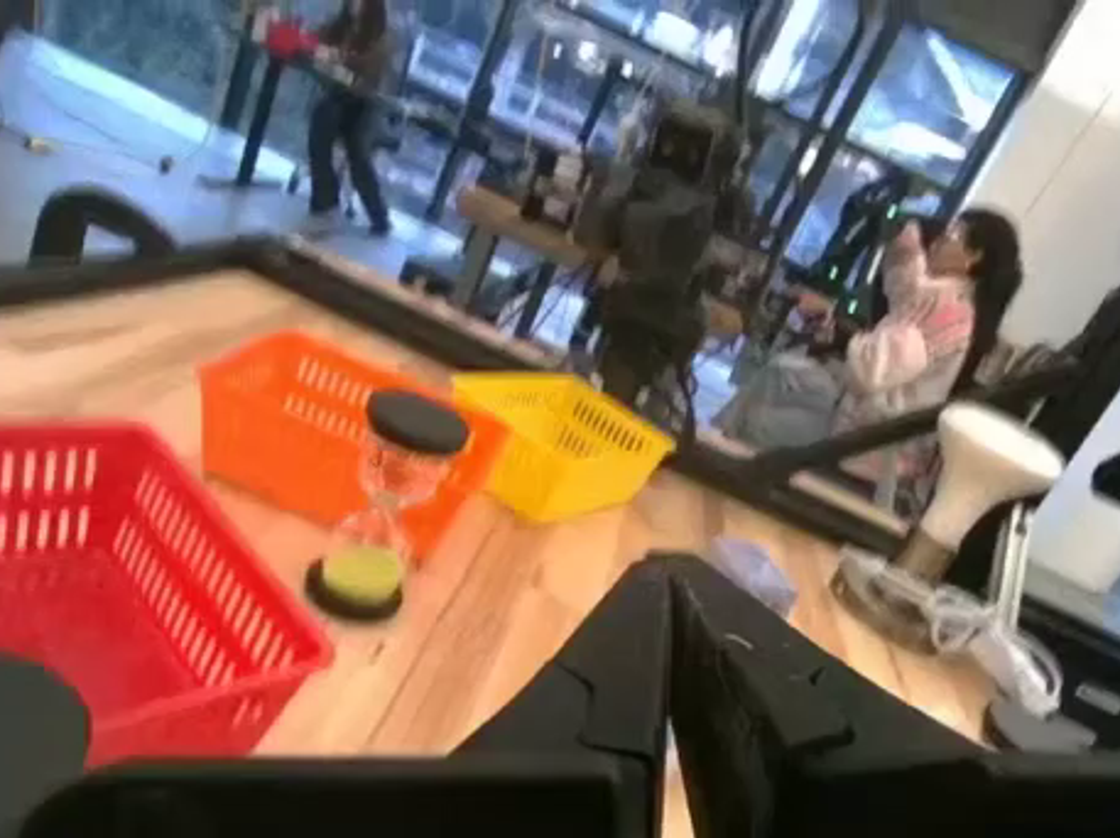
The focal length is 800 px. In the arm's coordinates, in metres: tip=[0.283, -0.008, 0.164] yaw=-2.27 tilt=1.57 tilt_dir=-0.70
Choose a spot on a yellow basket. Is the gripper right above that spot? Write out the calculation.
Yellow basket: at (574, 476)
Where the gripper would land: below the picture
Error right in the picture ≈ 0.031 m
Error up in the picture ≈ 0.371 m
Picture right, in the arm's axes = (cos(yaw), sin(yaw)) = (cos(-2.27), sin(-2.27)) = (-0.644, -0.765)
Picture up, in the arm's axes = (-sin(yaw), cos(yaw)) = (0.765, -0.644)
Move = error right · picture right + error up · picture up = 0.031 · (-0.644, -0.765) + 0.371 · (0.765, -0.644) = (0.264, -0.263) m
Goal = tip + move = (0.283, -0.008) + (0.264, -0.263) = (0.547, -0.271) m
Distance to move = √(0.264² + (-0.263)²) = 0.373 m
Lined up (within 0.02 m)? 0.373 ≥ 0.02, so no
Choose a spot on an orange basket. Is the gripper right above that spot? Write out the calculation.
Orange basket: at (290, 417)
Where the gripper would land: below the picture
Error right in the picture ≈ -0.122 m
Error up in the picture ≈ 0.276 m
Picture right, in the arm's axes = (cos(yaw), sin(yaw)) = (cos(-2.27), sin(-2.27)) = (-0.644, -0.765)
Picture up, in the arm's axes = (-sin(yaw), cos(yaw)) = (0.765, -0.644)
Move = error right · picture right + error up · picture up = -0.122 · (-0.644, -0.765) + 0.276 · (0.765, -0.644) = (0.290, -0.084) m
Goal = tip + move = (0.283, -0.008) + (0.290, -0.084) = (0.573, -0.092) m
Distance to move = √(0.290² + (-0.084)²) = 0.302 m
Lined up (within 0.02 m)? 0.302 ≥ 0.02, so no
